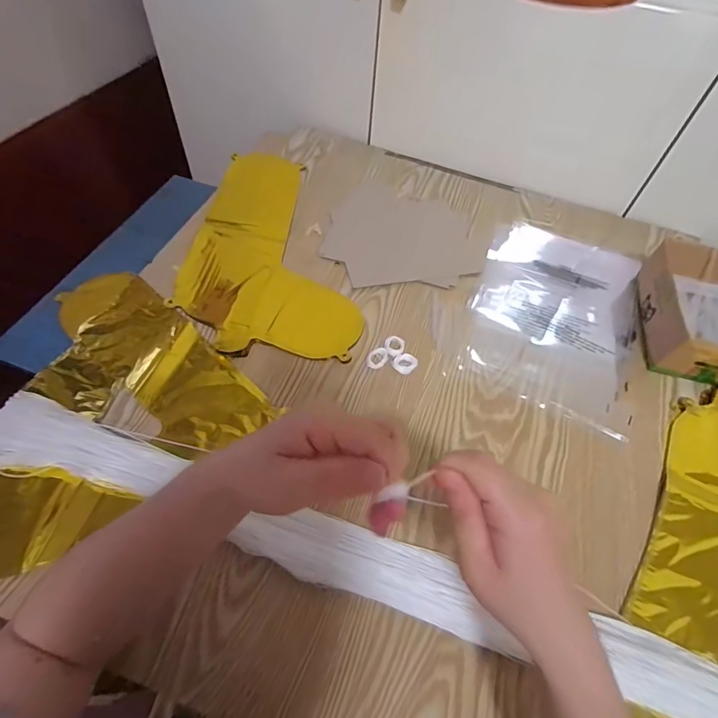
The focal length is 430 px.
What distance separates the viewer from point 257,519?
39.9cm

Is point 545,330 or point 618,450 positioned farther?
point 545,330

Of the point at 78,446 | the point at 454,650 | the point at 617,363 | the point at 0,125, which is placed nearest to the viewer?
the point at 454,650

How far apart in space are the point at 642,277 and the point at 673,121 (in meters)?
0.226

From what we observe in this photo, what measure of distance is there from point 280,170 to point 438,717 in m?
0.729

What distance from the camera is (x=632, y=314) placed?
599mm

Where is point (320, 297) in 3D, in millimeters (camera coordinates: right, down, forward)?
(-52, -82, 573)

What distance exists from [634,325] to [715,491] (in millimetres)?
225

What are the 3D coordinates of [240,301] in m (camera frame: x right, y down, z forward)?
(-0.153, -0.074, 0.554)

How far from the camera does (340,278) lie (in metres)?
0.601

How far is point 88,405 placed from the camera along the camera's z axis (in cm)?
46.9

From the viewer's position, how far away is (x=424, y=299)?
1.925 ft

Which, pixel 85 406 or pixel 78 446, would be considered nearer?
pixel 78 446

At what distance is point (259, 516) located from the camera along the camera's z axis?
0.399 metres

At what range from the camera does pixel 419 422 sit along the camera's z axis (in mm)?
486

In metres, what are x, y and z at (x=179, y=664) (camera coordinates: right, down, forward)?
(-0.144, 0.245, 0.346)

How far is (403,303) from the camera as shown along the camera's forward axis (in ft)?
1.920

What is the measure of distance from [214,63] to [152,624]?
41.55 inches

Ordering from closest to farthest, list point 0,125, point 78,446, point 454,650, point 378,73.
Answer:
point 454,650 < point 78,446 < point 378,73 < point 0,125

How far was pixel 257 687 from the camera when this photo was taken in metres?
0.344

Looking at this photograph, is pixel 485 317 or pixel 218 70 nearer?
pixel 485 317

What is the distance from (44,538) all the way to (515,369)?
0.523m

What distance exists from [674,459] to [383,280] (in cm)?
41.1
